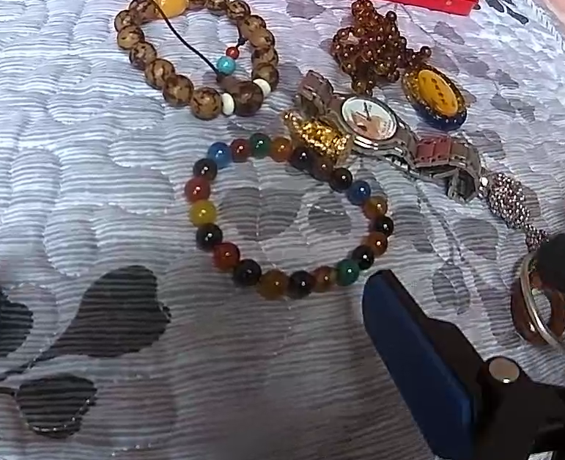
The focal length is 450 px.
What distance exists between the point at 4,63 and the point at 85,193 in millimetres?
72

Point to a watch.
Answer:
(367, 115)

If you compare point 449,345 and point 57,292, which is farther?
point 57,292

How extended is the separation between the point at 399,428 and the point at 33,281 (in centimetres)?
11.2

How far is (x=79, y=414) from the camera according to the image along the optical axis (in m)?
0.098

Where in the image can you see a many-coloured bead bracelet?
(202, 214)

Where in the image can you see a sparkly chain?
(506,196)

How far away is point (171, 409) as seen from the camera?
10.7cm

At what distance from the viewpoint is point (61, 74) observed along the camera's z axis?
148 mm

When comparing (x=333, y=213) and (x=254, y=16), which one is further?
(x=254, y=16)

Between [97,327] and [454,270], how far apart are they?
0.121 m

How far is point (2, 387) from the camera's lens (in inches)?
3.68

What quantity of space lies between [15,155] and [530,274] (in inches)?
7.68

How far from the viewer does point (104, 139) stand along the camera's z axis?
0.139 meters

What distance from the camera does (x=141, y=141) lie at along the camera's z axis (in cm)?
14.3

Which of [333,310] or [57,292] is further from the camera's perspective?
[333,310]

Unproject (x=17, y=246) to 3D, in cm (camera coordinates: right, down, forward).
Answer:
(-7.4, 0.7, 11.3)

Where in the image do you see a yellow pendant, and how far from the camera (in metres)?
(437, 93), 0.198 metres

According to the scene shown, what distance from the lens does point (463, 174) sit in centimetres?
17.3

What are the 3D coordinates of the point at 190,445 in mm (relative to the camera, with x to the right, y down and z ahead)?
(-20, 55, 103)

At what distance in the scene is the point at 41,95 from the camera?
0.140 metres

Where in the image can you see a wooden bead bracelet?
(205,103)
